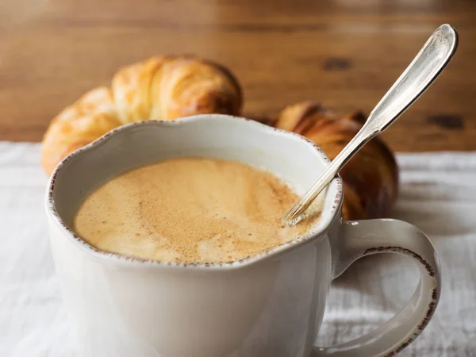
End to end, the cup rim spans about 10 cm.
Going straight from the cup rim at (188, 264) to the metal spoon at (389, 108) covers 9 cm.
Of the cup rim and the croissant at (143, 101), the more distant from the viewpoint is the croissant.
